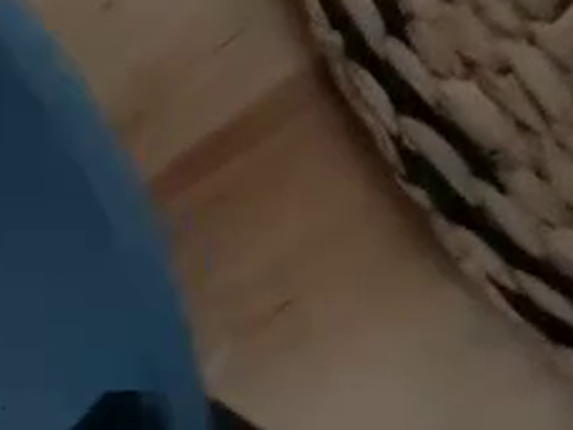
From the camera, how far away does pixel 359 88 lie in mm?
138

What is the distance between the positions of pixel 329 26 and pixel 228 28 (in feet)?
0.051

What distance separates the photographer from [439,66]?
13.8 cm

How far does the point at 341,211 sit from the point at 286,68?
26mm

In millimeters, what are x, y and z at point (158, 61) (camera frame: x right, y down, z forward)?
(-21, -25, 135)

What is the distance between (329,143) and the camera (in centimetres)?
14.2

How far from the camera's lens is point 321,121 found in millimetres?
141

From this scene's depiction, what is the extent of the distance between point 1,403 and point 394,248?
0.071 metres

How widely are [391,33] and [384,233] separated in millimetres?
33

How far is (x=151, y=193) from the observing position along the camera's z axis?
13.9cm

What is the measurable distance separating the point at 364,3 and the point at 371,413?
0.233 ft

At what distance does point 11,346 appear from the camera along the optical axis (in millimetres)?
115

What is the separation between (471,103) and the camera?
0.459 feet

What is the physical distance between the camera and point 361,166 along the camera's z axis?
0.143 meters

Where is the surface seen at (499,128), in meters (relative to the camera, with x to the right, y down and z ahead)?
(0.032, -0.013, 0.141)

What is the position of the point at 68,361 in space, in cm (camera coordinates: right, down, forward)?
(-3.1, 2.1, 11.1)

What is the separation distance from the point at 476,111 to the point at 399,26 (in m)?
0.018

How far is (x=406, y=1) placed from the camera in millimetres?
136
